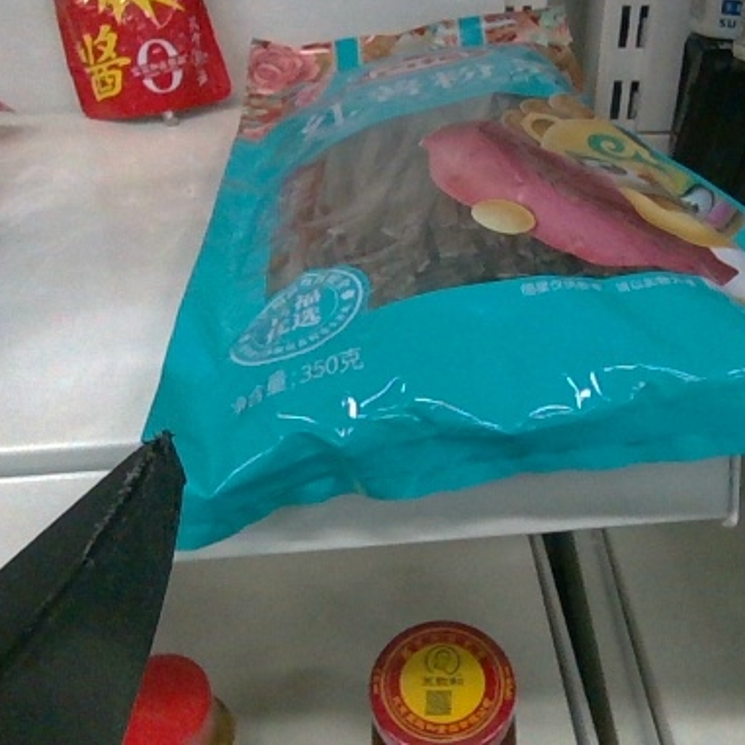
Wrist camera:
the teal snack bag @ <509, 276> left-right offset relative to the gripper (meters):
right: 0.015
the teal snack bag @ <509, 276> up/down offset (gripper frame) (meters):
down: 0.038
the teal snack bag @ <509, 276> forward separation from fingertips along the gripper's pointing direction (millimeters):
120
